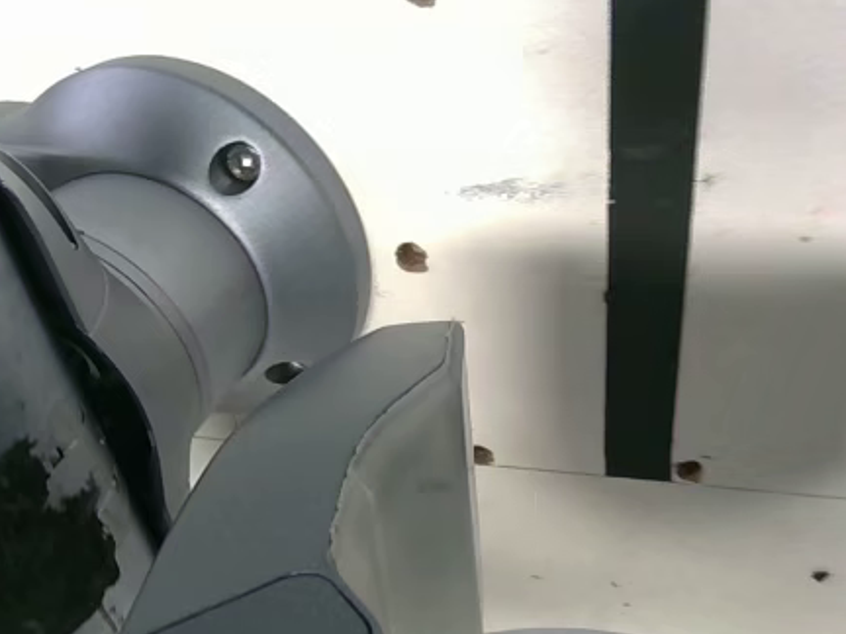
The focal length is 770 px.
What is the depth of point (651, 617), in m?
0.274
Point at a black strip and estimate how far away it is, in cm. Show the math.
Location: (658, 202)
Edges: (610, 204), (692, 205)
Size in the image = √((692 − 610)² + (205 − 204)²) = 82 px
Physical size ≈ 1.9 cm
Distance = focal length × physical size ÷ size in the image = 770 × 1.9 ÷ 82 = 17.8 cm
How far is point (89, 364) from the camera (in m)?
0.145
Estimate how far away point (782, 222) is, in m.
0.180
